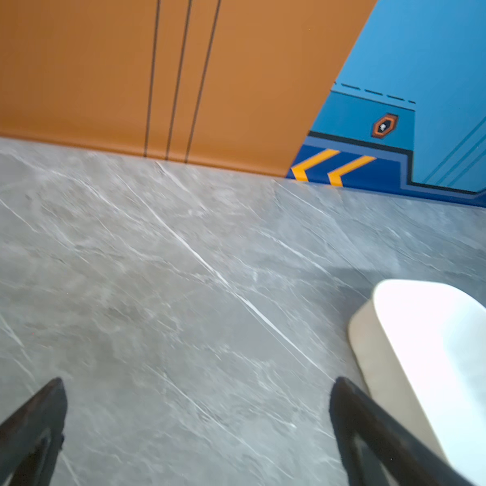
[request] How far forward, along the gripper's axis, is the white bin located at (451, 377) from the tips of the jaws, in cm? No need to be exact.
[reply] 15
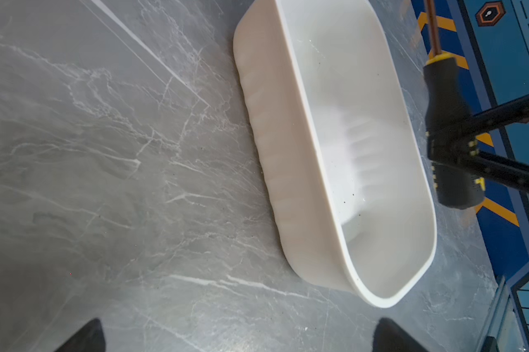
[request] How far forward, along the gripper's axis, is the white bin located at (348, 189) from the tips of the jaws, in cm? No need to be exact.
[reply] 19
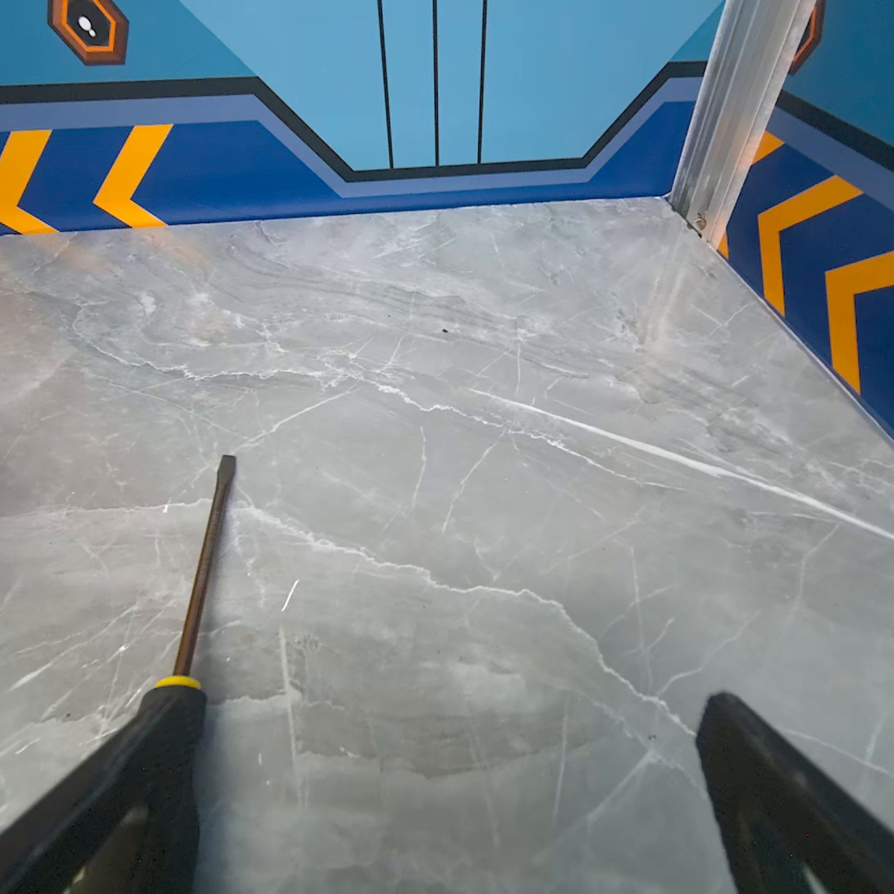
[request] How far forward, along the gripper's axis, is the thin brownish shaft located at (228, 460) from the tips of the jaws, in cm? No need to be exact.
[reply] 14
